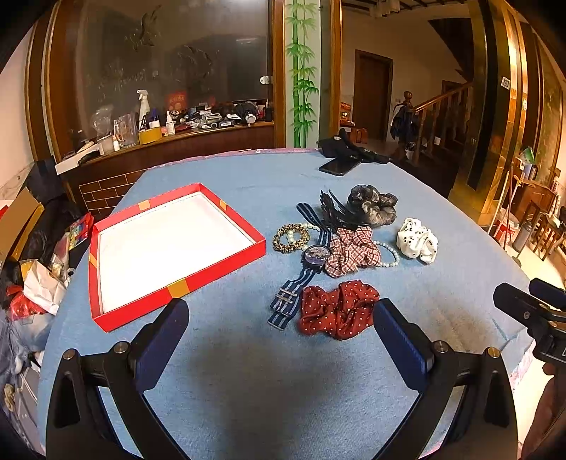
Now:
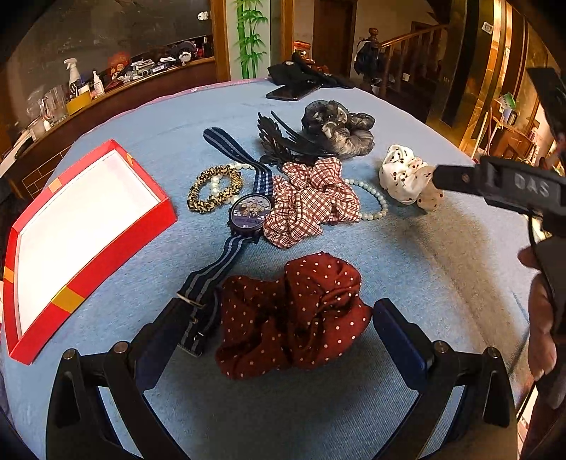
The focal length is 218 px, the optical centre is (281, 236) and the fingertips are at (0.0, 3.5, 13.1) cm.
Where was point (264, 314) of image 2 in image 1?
[328, 302]
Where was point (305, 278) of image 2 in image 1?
[349, 289]
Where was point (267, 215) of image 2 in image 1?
[327, 258]
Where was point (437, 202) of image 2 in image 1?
[433, 256]
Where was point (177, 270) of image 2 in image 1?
[268, 283]
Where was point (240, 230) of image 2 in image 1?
[310, 265]
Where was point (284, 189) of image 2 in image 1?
[338, 244]
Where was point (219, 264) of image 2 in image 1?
[301, 280]
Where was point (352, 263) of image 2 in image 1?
[374, 287]
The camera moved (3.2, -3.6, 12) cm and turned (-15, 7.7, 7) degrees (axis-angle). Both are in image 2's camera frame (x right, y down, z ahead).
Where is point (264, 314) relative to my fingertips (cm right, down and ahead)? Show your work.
Same point in image 1: (328, 302)
Lens distortion: small
Corrected for the turn = (328, 302) rotated by (15, -7.7, -7) degrees = (301, 238)
Shift in y = 238 - 314 = -76 px
Pixels from centre = 238 - 236 = 2 px
Depth = (focal length * move down - pixels from centre * move ahead) / shift = (218 * (-3.6) - 2 * 12) / (-76) = (-784.8 - 24) / (-76) = -808.8 / (-76) = 10.6 cm
Right of the camera = (x - centre x) * depth / focal length = (264 - 281) * 10.6 / 218 = -0.8 cm
Down from the camera = (y - centre y) * depth / focal length = (314 - 236) * 10.6 / 218 = 3.8 cm
Offset = (right, down, depth) - fingertips = (-0.8, 3.8, 10.6) - (0.0, 3.5, 13.1) = (-0.8, 0.3, -2.5) cm
Between the fingers? yes
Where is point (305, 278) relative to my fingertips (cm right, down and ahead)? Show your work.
Same point in image 1: (349, 289)
Lens distortion: small
Corrected for the turn = (349, 289) rotated by (15, -7.7, -7) degrees = (319, 224)
Shift in y = 224 - 278 = -54 px
Pixels from centre = 224 - 236 = -12 px
Depth = (focal length * move down - pixels from centre * move ahead) / shift = (218 * (-3.6) - (-12) * 12) / (-54) = (-784.8 - (-144)) / (-54) = -640.8 / (-54) = 11.9 cm
Right of the camera = (x - centre x) * depth / focal length = (305 - 281) * 11.9 / 218 = 1.3 cm
Down from the camera = (y - centre y) * depth / focal length = (278 - 236) * 11.9 / 218 = 2.3 cm
Offset = (right, down, depth) - fingertips = (1.3, 2.3, 11.9) - (0.0, 3.5, 13.1) = (1.3, -1.2, -1.2) cm
Between the fingers? maybe
